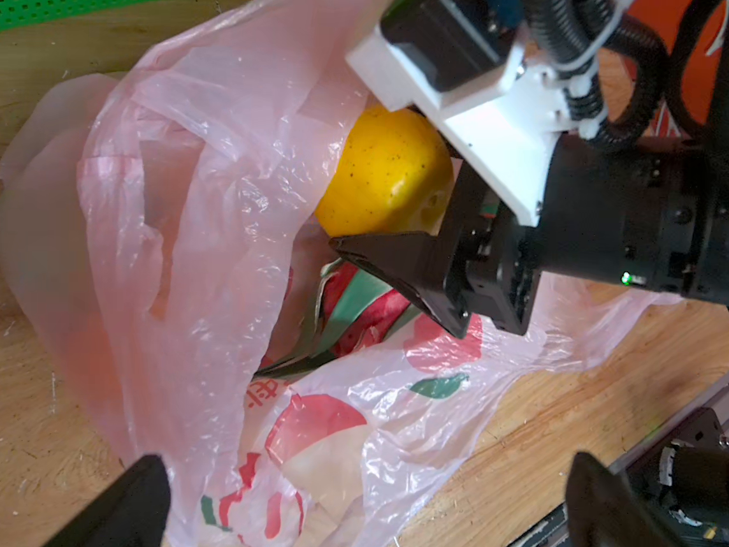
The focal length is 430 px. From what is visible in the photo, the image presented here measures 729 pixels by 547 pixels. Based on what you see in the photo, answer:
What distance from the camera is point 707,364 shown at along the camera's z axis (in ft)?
1.723

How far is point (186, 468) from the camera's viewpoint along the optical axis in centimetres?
16.4

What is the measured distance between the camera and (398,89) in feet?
0.438

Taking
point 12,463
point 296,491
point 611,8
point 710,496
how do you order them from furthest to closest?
point 710,496 > point 12,463 > point 296,491 > point 611,8

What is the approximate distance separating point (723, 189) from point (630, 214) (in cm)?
2.7

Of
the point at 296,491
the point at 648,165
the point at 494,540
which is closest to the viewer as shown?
the point at 648,165

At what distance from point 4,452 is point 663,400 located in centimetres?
57.3

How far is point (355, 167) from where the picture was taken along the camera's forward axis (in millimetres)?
201

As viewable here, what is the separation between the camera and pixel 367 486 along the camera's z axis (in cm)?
21.3

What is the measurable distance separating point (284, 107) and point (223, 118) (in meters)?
0.028

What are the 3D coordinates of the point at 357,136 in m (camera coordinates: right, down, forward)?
(-0.003, -0.062, 0.200)

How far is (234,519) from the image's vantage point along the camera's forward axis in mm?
176

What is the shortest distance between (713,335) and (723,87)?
56.2cm

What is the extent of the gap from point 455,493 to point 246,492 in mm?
224

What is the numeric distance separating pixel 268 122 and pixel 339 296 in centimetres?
12.6

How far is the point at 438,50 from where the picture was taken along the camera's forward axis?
4.62 inches

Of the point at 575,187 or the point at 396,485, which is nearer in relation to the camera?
the point at 575,187

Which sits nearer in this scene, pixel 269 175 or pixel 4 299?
pixel 269 175

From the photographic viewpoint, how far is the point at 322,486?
22.0 centimetres

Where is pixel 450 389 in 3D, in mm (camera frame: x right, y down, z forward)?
(48, 59, 244)

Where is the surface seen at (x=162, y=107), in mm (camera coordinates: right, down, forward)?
(-82, -64, 169)

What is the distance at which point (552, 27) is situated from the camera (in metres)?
0.094

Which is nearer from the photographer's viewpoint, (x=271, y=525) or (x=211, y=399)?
(x=211, y=399)
